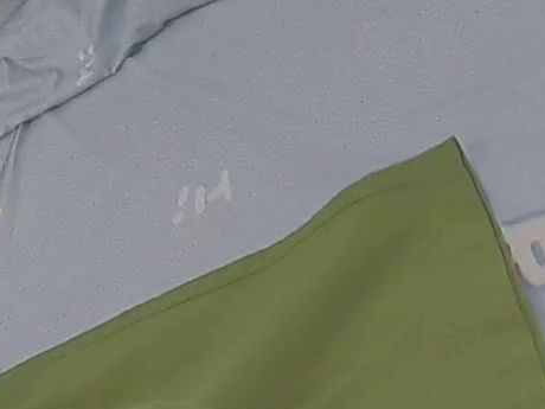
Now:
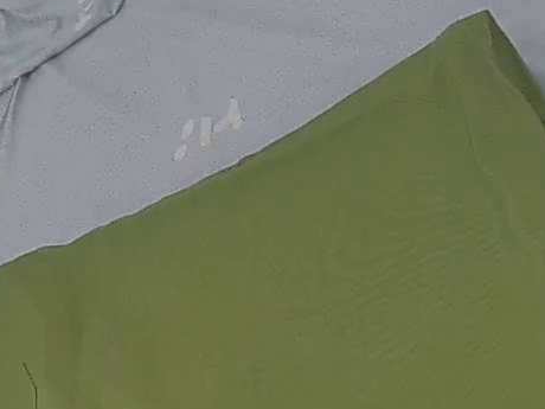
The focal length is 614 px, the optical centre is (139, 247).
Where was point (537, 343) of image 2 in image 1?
[468, 405]
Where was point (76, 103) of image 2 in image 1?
[76, 157]
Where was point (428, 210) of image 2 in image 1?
[386, 289]
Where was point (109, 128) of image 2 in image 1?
[108, 185]
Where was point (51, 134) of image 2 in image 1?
[52, 184]
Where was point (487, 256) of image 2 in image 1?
[432, 332]
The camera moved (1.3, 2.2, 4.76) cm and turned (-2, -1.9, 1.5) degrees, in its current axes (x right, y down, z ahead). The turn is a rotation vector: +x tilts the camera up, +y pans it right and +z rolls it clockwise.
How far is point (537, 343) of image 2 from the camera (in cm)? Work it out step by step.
Match in image 1: (468, 405)
Lens distortion: too large to triangulate
Depth: about 18.1 cm
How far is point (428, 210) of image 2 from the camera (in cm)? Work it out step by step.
Match in image 1: (386, 289)
Lens distortion: too large to triangulate
Depth: about 23.0 cm
